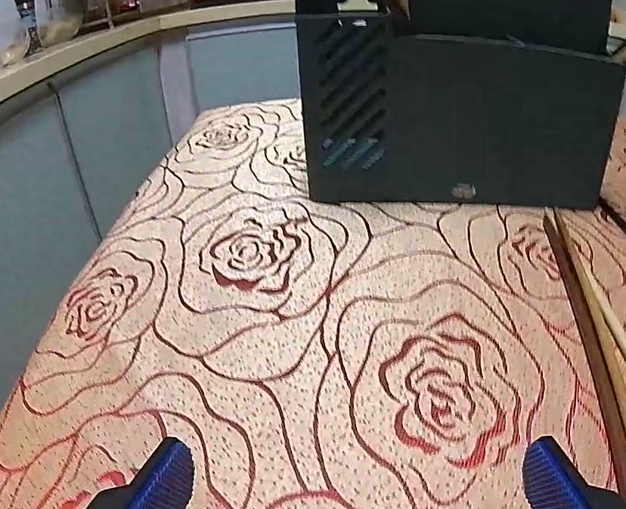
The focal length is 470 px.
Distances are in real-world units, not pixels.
How far are the spot at (94, 110) and the spot at (128, 20) from each other? -> Roughly 23.0 inches in a straight line.
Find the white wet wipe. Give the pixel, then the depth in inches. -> I don't see a white wet wipe.
What's the depth to the spot at (288, 219)? -> I'd say 11.8 inches.
How far from the camera would you say the rose-pattern cloth at (279, 349) is? -> It's about 8.0 inches away.
